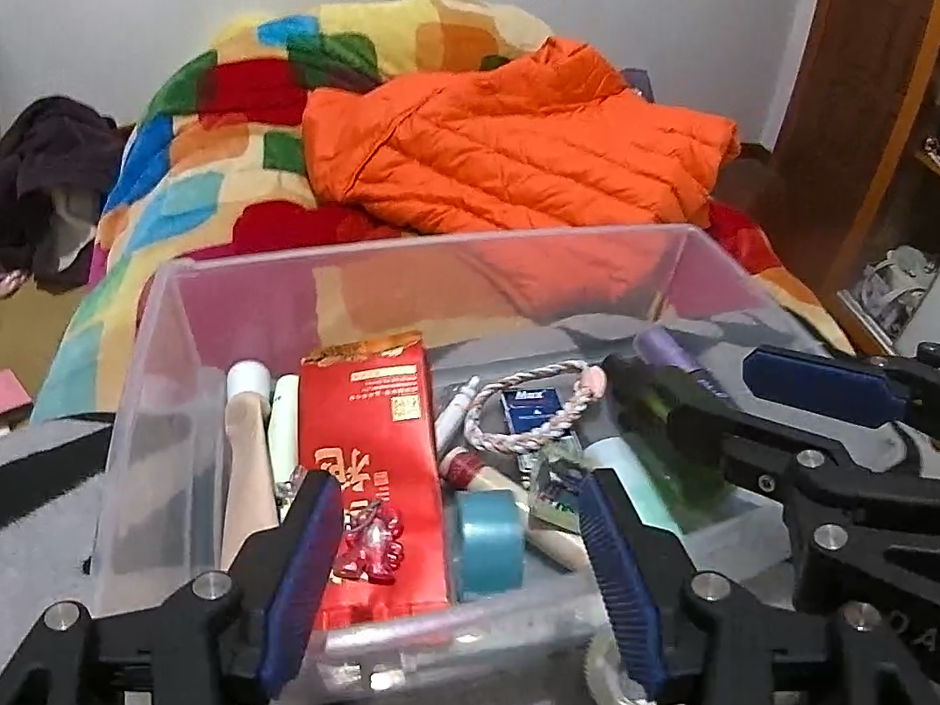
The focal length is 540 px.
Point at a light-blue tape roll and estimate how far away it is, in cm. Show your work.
Location: (489, 516)
Edge pixels: (458, 544), (523, 543)
Span in pixels = √((523 − 458)² + (544 − 543)²) = 65 px
Physical span ≈ 2.0 cm
Distance = focal length × physical span / span in pixels = 540 × 2.0 / 65 = 16.6 cm
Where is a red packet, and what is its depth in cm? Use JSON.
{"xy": [363, 398], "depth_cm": 20.9}
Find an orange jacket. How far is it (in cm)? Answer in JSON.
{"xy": [543, 141], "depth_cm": 52.1}
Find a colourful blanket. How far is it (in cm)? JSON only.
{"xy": [211, 165], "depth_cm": 58.1}
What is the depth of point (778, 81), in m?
1.949
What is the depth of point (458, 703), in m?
0.148
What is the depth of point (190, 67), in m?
0.654
